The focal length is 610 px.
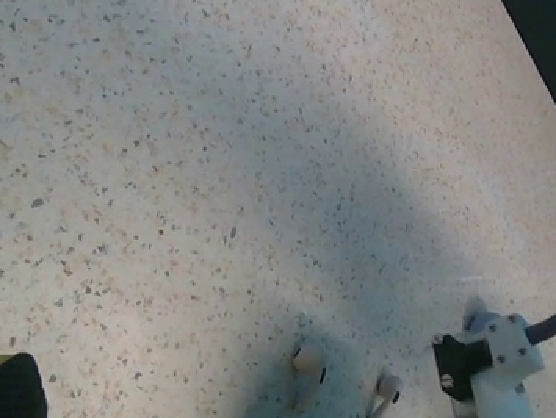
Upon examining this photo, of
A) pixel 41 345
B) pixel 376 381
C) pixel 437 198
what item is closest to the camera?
pixel 41 345

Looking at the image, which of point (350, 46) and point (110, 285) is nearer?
point (110, 285)

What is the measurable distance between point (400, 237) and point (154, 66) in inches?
8.18

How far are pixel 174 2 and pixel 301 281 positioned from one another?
153 mm

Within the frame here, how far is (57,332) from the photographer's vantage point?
0.738 feet

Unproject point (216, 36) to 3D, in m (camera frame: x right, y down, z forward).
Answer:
(-0.030, -0.084, 0.295)

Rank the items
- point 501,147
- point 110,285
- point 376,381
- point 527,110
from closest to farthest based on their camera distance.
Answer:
point 110,285 → point 376,381 → point 501,147 → point 527,110

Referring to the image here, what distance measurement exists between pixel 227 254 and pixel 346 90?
0.469ft

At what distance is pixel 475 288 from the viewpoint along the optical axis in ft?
1.564

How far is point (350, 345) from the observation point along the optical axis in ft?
1.148

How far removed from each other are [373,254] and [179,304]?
0.150m

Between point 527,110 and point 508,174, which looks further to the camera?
point 527,110

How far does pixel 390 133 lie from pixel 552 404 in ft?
1.133

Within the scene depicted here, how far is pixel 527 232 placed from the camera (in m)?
0.575

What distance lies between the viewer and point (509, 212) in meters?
0.547

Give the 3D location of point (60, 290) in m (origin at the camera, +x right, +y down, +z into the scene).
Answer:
(-0.078, 0.029, 0.227)

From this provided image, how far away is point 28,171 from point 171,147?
64 mm

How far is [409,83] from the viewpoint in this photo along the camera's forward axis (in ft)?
1.423

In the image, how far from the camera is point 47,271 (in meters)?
0.224

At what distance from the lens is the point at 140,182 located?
0.256 metres

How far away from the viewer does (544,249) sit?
1.993ft

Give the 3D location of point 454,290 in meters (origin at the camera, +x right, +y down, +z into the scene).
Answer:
(0.132, 0.061, 0.451)

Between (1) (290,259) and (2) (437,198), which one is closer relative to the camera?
(1) (290,259)
